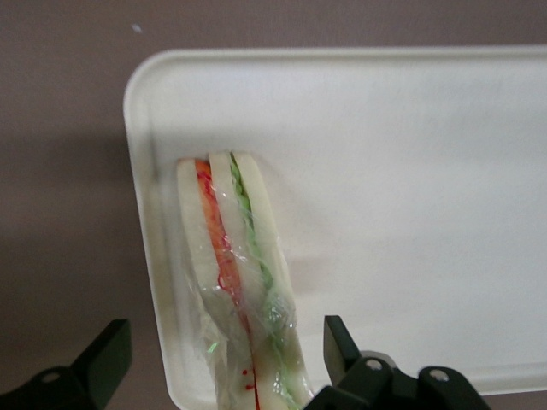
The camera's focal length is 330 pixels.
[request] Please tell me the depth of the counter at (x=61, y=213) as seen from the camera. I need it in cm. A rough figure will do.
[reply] 22
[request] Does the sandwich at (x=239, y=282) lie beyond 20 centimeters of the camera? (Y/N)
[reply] N
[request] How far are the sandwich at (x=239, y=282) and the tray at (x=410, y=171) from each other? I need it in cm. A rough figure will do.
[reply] 14
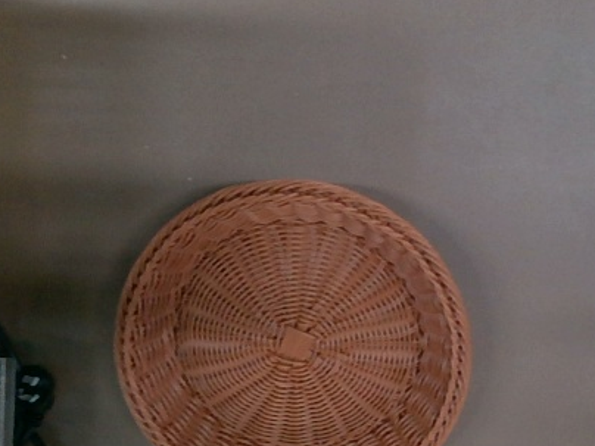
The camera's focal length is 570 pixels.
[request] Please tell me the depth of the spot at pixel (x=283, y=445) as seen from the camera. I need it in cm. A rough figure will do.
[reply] 52
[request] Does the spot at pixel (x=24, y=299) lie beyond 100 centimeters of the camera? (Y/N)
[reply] N
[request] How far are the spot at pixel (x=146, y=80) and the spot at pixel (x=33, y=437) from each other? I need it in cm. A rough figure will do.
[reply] 35
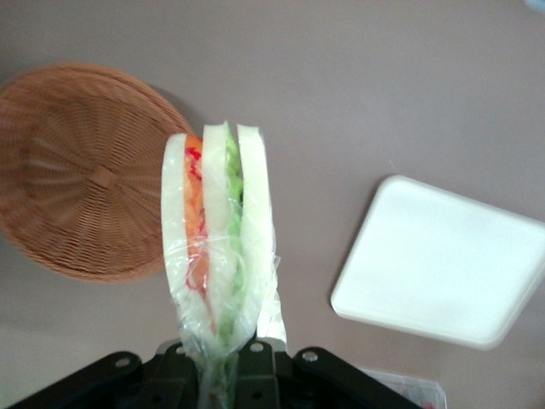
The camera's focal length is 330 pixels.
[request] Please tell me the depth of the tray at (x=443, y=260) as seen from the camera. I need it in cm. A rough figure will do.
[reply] 60
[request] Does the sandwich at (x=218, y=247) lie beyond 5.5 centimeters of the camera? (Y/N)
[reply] Y
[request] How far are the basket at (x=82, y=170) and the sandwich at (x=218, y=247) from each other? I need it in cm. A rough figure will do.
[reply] 43
